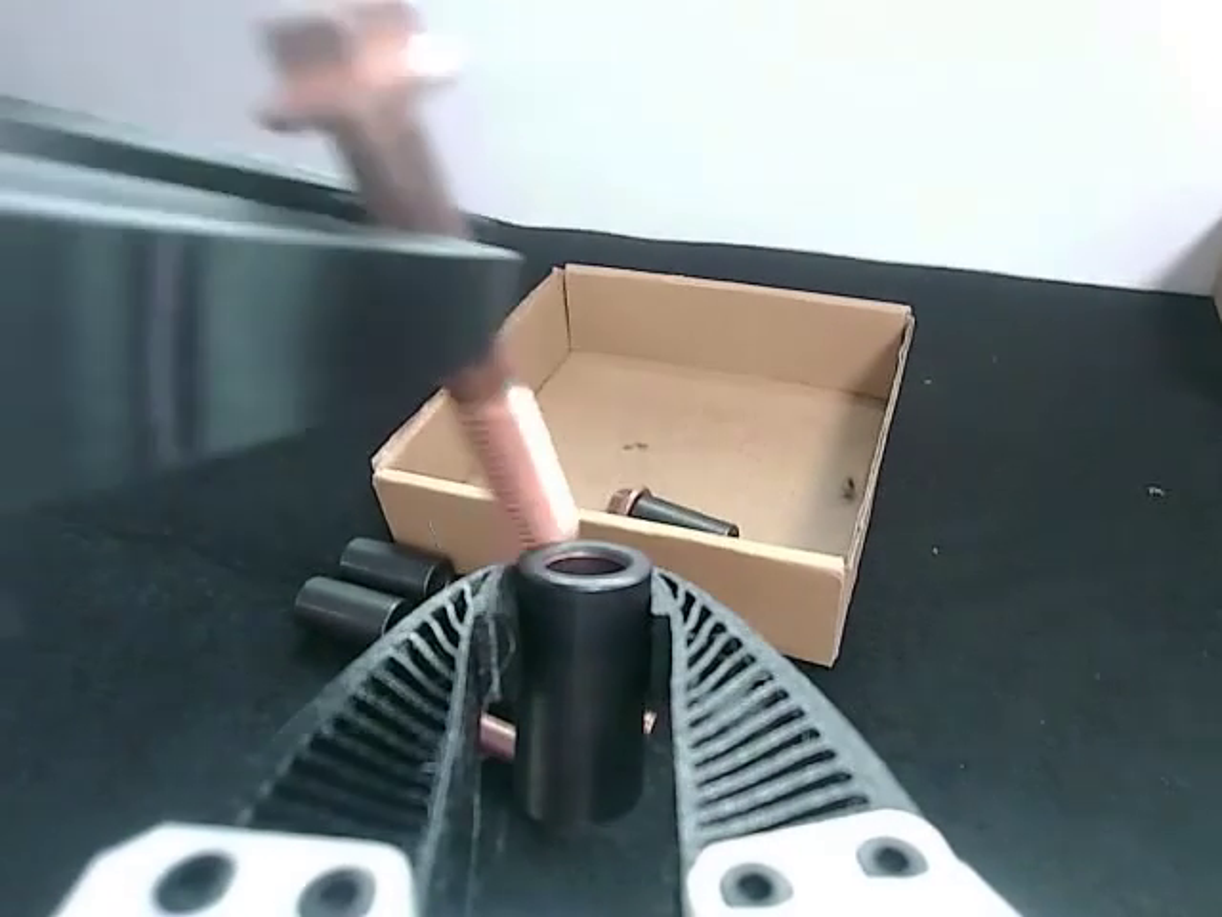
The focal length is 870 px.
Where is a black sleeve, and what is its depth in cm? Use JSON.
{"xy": [583, 669], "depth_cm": 11.8}
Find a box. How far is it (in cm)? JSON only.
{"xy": [802, 575], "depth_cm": 24.8}
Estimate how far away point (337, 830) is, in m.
0.083
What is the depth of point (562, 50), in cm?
47.0
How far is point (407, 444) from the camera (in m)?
0.310
